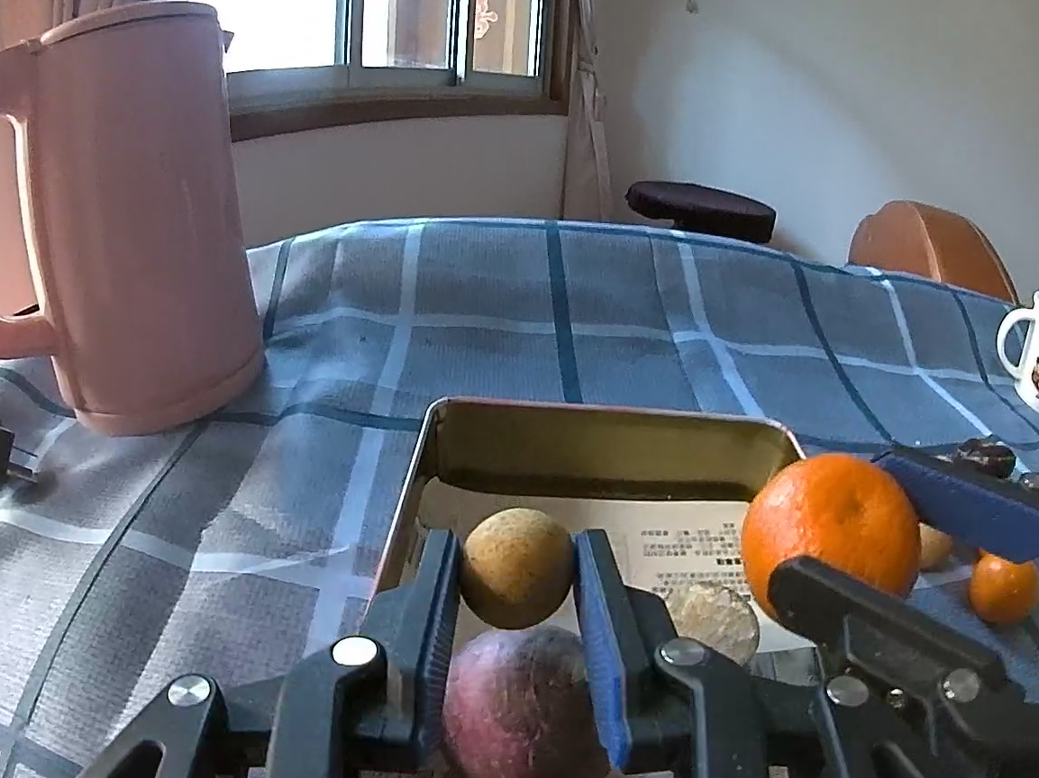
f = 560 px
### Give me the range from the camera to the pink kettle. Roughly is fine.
About 8 in.

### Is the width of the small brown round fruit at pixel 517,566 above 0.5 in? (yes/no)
Yes.

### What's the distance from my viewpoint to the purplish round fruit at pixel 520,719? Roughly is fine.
About 4 in.

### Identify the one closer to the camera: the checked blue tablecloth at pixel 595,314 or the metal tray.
The metal tray.

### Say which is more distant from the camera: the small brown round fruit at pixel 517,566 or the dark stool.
The dark stool.

